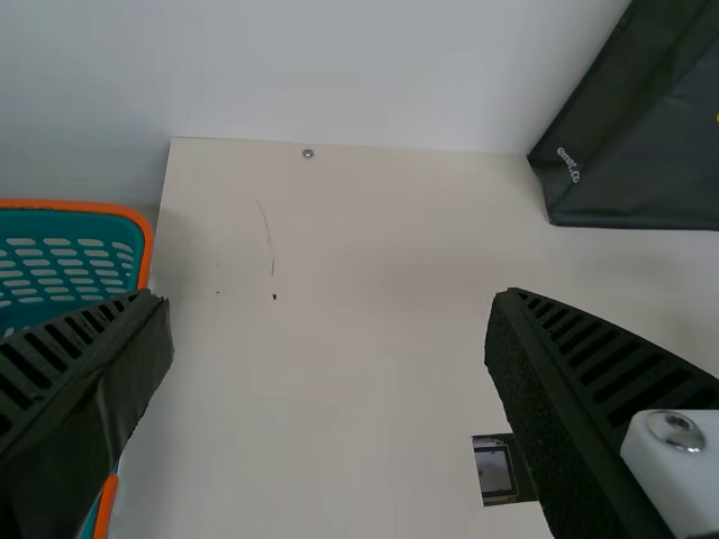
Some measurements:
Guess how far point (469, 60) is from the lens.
19.6 in.

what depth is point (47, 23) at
16.4 in.

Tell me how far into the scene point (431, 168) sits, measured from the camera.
23.3 in.

